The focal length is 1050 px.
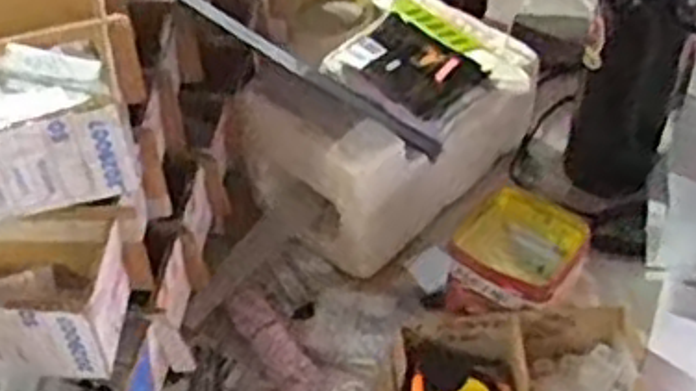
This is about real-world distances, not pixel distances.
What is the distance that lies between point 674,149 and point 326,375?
0.343 m

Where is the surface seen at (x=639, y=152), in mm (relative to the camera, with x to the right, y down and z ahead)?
(265, -39, 974)

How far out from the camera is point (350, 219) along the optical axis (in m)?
0.830

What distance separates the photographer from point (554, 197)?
37.39 inches

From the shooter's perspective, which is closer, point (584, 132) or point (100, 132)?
point (100, 132)

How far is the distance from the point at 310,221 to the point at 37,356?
321 millimetres

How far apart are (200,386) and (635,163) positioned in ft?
1.471

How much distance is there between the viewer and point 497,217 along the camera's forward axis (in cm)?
85.8

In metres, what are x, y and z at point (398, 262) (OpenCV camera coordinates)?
(0.043, 0.057, 0.896)

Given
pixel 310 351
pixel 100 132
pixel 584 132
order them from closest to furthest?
pixel 100 132
pixel 310 351
pixel 584 132

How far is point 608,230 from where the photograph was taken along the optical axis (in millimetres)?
921

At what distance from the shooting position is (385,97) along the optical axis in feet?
2.822

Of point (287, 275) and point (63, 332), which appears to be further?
point (287, 275)

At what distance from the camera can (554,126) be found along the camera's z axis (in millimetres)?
1010

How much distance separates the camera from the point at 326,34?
1109 millimetres

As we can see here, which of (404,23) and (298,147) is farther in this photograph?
(404,23)

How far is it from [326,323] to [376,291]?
53 mm

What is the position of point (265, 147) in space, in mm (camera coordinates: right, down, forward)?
(-67, -39, 858)

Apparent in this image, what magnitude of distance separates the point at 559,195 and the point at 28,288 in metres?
0.492

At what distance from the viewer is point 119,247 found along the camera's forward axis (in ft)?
2.059

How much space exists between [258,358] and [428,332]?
0.138 meters

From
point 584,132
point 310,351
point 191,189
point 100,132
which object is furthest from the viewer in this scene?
point 584,132

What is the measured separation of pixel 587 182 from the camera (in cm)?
105.4
